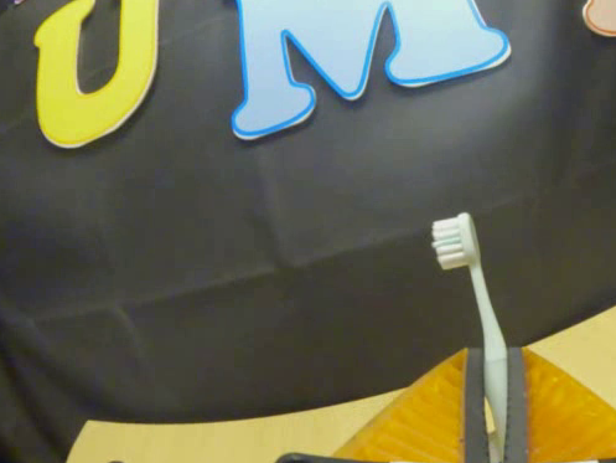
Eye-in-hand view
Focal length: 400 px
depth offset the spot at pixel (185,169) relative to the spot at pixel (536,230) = 88mm.
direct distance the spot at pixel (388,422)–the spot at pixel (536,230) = 443mm.
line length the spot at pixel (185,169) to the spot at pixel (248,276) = 180mm.
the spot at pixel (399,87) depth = 464mm.
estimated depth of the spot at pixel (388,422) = 96mm.
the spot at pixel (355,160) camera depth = 486mm.
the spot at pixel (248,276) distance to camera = 520mm.
